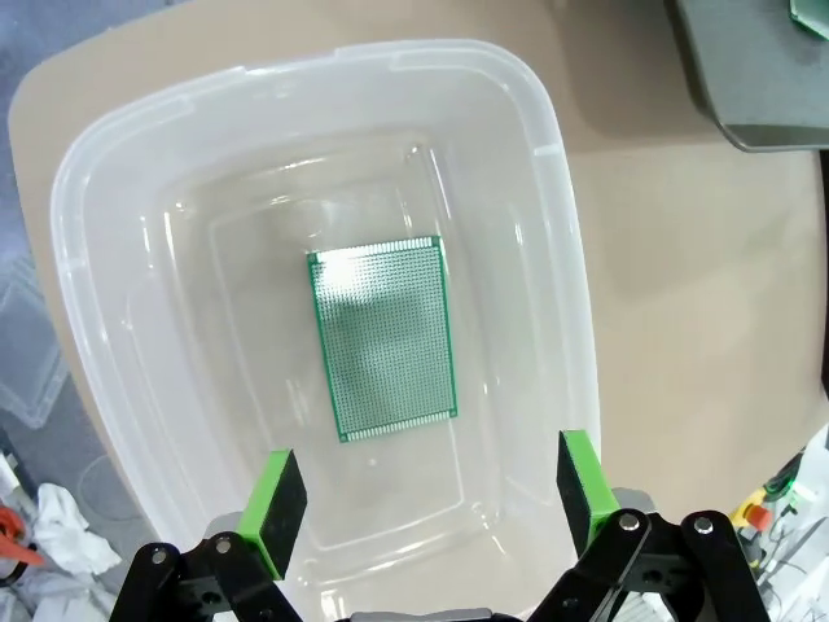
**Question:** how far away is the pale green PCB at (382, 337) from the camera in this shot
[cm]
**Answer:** Close to 29.1 cm.

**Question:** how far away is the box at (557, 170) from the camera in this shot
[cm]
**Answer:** Close to 19.4 cm.

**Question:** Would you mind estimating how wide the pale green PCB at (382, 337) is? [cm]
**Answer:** Best guess: 8.2 cm.

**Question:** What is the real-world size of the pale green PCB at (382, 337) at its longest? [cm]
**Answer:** Best guess, 12.2 cm.

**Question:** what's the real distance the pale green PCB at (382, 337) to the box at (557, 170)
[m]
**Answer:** About 0.149 m, straight-line.

